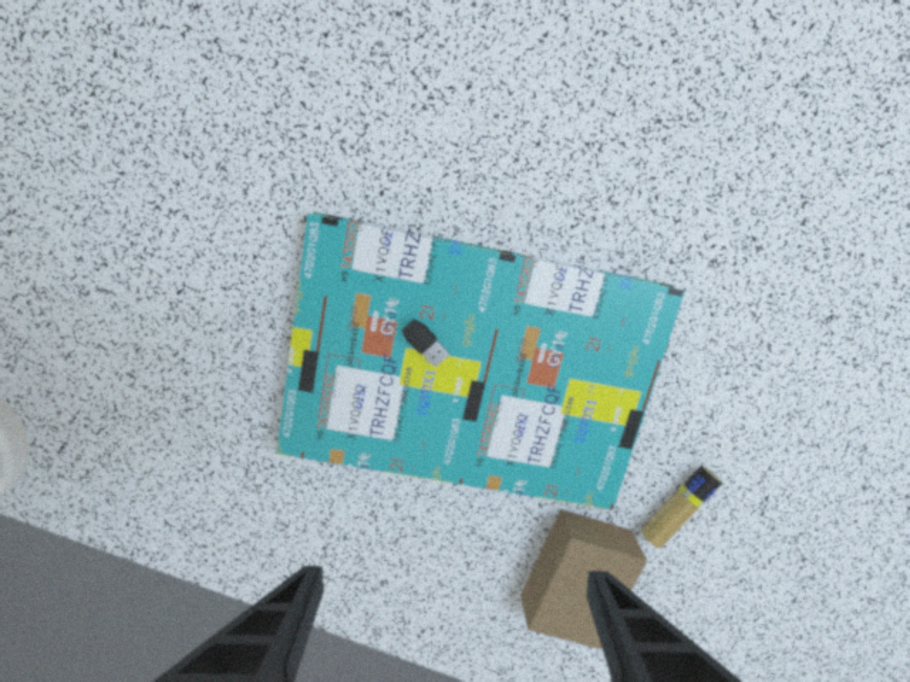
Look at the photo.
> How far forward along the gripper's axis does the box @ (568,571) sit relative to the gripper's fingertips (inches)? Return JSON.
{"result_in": 8.1}
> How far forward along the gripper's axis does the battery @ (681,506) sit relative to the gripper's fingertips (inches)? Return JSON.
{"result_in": 9.0}
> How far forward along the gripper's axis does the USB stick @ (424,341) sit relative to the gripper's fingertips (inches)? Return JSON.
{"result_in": 8.2}
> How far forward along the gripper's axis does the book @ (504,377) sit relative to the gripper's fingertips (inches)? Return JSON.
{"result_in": 8.7}
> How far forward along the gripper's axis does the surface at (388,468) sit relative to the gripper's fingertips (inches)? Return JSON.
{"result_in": 8.6}
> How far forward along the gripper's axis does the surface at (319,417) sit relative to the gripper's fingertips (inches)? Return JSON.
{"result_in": 8.5}
